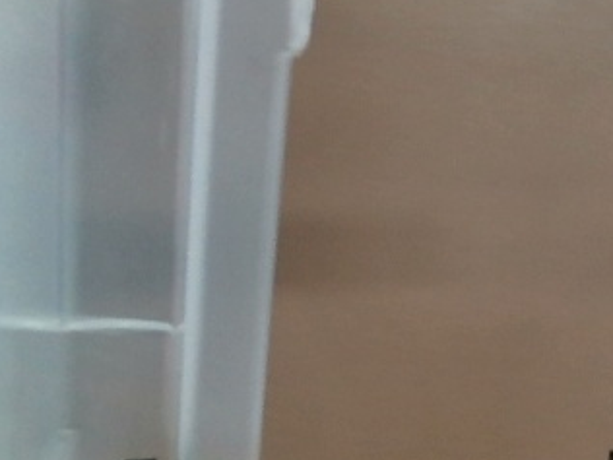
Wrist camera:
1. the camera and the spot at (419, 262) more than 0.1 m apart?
Yes
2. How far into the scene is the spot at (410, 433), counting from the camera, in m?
0.347
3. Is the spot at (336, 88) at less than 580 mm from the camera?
Yes
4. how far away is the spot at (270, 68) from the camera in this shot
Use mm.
168
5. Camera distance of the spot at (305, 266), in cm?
32.2
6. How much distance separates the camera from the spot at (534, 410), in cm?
34.1
